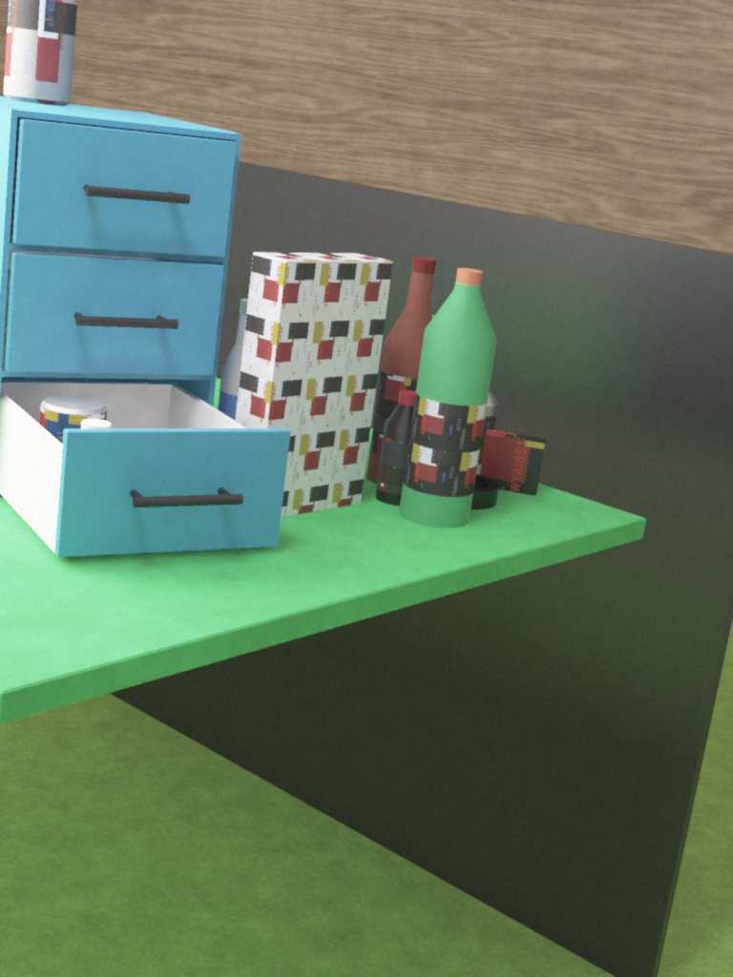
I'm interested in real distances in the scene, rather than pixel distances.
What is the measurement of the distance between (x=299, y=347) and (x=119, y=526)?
32.0cm

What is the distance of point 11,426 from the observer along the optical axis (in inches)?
62.68

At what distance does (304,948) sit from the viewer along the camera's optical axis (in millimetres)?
2374

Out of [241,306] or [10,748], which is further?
[10,748]

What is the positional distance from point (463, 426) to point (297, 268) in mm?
282

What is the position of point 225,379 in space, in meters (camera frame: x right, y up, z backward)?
(-0.176, 0.137, -1.796)

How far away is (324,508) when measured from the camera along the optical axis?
1.762m

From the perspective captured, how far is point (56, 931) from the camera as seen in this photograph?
2.331 metres

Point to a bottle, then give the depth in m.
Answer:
(450, 408), 1.715 m

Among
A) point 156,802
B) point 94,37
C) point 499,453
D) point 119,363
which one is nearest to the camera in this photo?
point 119,363

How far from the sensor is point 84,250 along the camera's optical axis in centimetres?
160.8

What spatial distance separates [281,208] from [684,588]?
1.055 meters

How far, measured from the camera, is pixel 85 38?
5189 mm

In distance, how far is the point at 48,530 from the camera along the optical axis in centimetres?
148.7

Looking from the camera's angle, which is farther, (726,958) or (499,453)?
(726,958)

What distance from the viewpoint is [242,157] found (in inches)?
197.86

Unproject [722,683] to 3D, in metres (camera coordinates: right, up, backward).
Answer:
(0.937, -0.513, -3.765)

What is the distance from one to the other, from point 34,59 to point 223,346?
114.9cm
